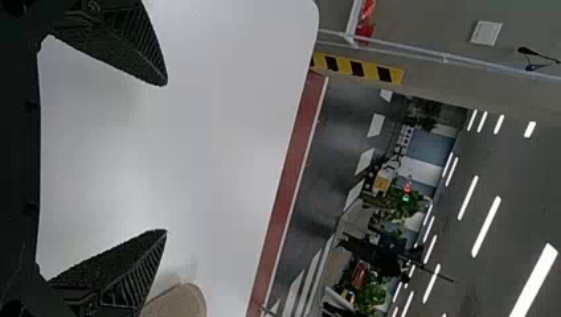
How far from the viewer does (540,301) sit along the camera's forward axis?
3064 mm

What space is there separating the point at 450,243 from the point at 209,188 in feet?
28.86

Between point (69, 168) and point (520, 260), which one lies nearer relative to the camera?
point (69, 168)

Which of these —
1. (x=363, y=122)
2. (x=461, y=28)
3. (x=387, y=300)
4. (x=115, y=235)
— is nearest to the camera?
(x=115, y=235)

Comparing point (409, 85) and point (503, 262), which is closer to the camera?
point (409, 85)

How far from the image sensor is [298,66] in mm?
479

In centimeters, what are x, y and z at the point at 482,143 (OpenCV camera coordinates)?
(570.7, -39.7, 803.8)

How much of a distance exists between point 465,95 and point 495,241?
4.36 meters

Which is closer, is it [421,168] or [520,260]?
[520,260]

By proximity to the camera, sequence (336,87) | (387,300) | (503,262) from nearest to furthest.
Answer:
(336,87) → (503,262) → (387,300)

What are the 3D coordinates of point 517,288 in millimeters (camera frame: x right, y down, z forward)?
(3045, 1690, 3642)

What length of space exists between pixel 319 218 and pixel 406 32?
3.41 m

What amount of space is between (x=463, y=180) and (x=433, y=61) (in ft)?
28.06

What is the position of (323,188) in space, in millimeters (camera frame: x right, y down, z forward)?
(648, 469, 4344)

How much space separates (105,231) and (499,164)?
7.45 m

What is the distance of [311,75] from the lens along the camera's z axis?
8.718 ft

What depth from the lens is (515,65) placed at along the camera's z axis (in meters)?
1.61

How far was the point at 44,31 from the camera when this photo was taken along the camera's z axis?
3.77 inches

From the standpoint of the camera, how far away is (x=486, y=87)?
5.477 feet

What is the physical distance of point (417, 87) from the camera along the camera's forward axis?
188.9cm

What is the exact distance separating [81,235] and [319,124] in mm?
3160

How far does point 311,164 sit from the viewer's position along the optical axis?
3.48m

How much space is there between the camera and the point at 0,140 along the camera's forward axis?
0.09 meters
